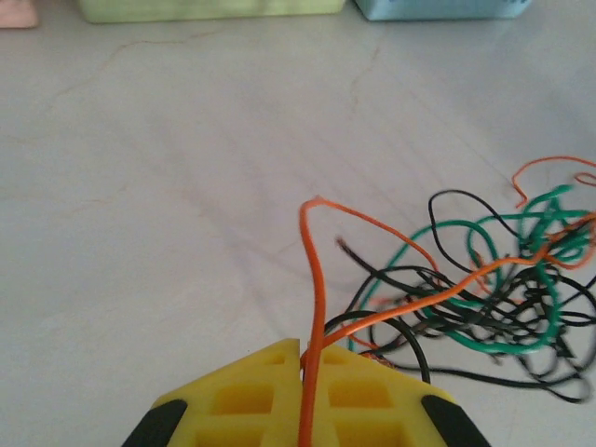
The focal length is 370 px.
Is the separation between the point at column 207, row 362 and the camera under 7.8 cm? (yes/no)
No.
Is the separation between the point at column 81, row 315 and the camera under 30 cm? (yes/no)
Yes.
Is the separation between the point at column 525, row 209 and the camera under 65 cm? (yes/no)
Yes.
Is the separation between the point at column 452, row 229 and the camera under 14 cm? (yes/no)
No.
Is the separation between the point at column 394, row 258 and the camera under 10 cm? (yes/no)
No.
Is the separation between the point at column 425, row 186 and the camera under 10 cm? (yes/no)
No.
